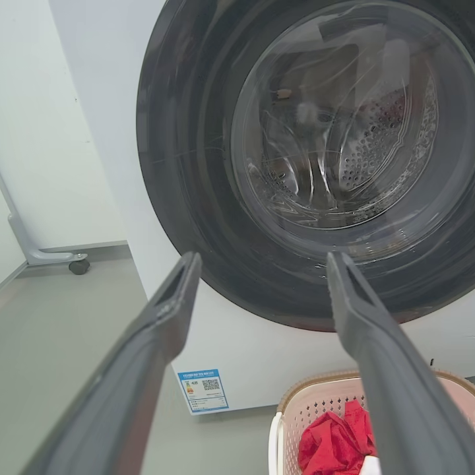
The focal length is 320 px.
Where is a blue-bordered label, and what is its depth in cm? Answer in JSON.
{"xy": [203, 390], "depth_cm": 57.8}
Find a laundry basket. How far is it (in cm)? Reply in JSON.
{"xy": [320, 394], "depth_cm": 50.2}
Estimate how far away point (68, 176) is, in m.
1.076
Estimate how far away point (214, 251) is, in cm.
40.7
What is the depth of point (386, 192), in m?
0.438
